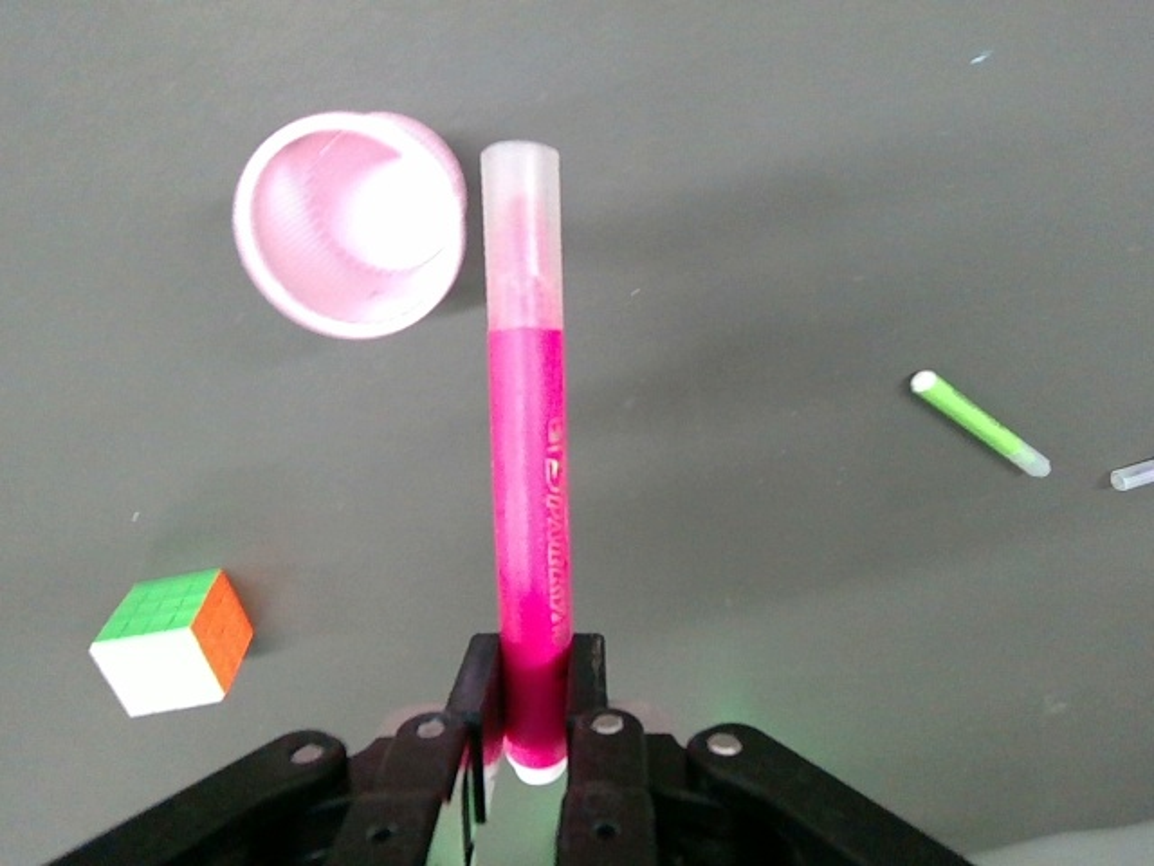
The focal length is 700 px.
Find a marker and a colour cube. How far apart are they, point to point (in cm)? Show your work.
Marker: pixel (532, 469), depth ≈ 13.9 cm
Colour cube: pixel (175, 641), depth ≈ 42.1 cm
Gap in the image plane ≈ 26.4 cm
Depth gap = 42.1 - 13.9 = 28.2 cm
Total distance = sqrt(gap in the image plane^2 + depth gap^2) = sqrt(26.4^2 + 28.2^2) = 38.6 cm
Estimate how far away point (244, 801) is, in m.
0.099
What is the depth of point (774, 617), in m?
0.541
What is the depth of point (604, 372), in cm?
43.2
